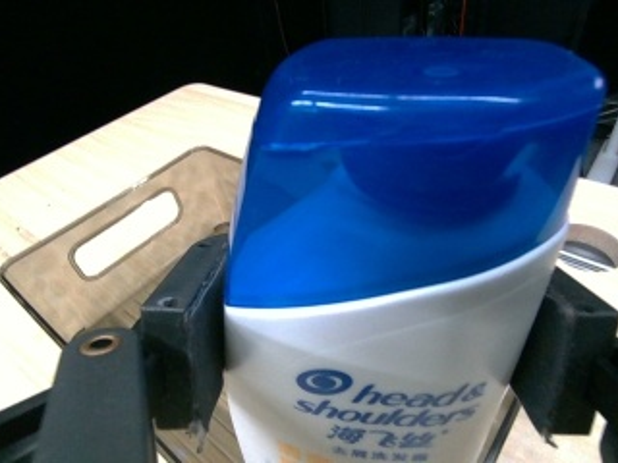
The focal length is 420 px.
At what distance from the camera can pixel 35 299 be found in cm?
25.3

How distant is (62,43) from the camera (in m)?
0.870

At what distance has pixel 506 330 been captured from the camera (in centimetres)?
6.9

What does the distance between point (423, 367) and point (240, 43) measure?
128.8 cm

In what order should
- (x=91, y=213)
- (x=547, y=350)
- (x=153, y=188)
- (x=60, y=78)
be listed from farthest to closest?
(x=60, y=78) > (x=153, y=188) > (x=91, y=213) > (x=547, y=350)

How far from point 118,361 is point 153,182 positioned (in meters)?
0.251

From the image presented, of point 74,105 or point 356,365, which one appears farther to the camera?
point 74,105

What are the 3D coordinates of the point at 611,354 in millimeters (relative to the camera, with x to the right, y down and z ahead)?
(50, 20, 68)

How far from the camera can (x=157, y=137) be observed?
50.2 centimetres

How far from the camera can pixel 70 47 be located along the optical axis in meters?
0.883

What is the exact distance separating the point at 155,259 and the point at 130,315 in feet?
0.151

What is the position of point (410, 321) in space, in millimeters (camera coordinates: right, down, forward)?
(15, 14, 64)

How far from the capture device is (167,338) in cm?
6.9

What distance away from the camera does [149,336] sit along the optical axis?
6.9 cm

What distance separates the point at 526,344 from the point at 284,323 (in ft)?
0.156

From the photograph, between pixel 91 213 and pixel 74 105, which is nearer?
pixel 91 213

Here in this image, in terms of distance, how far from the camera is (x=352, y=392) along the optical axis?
0.235 ft

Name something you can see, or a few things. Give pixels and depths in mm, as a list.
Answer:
- blue cap (420,153): 53 mm
